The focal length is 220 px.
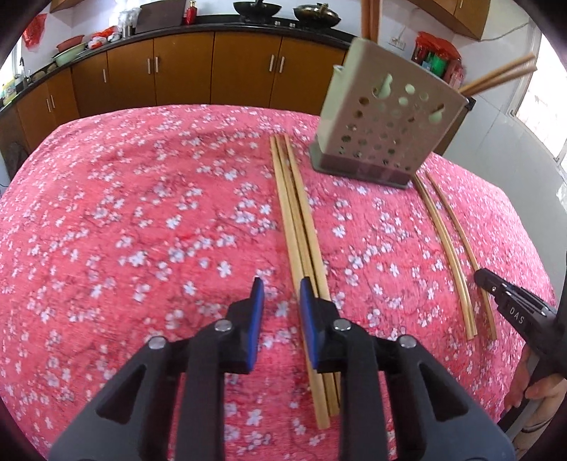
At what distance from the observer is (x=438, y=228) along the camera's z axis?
205 millimetres

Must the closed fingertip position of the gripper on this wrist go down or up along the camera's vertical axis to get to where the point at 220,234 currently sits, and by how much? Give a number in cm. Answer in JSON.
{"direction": "up", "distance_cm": 3.3}

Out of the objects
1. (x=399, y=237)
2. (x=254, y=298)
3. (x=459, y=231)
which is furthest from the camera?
(x=459, y=231)

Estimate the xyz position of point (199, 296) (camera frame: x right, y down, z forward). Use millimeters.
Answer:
(-51, 40, 122)

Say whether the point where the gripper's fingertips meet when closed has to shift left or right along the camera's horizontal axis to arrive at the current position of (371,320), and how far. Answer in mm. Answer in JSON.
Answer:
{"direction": "right", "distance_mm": 62}

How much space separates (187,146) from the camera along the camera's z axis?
0.207 m

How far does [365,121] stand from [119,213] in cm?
22.9

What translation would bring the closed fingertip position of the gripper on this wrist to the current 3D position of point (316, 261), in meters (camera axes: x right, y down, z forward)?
(0.024, -0.014, 0.018)

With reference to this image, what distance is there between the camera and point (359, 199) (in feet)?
0.663

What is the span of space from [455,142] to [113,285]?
2.149 m

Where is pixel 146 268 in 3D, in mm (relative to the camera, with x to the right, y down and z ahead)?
(-91, 25, 124)

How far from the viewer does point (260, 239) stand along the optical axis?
156 millimetres

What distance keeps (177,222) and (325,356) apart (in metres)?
0.135

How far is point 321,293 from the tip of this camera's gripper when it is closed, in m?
0.026

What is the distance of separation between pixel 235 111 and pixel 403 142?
22.3 cm

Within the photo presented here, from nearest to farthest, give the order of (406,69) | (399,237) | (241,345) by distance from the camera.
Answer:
1. (241,345)
2. (406,69)
3. (399,237)

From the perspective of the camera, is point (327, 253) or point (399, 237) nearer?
point (327, 253)

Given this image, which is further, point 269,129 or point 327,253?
point 269,129

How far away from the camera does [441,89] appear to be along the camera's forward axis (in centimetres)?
12.4

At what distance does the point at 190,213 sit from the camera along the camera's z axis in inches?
6.16

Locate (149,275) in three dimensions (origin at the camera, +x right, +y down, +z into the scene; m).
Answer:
(-0.087, 0.029, 0.122)

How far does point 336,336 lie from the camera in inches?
2.88

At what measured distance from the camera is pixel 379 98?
147 mm

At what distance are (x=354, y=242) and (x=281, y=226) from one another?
60mm

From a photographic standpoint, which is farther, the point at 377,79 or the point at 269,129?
the point at 269,129

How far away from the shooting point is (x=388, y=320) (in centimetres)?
13.3

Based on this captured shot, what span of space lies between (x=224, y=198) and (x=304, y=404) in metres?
0.159
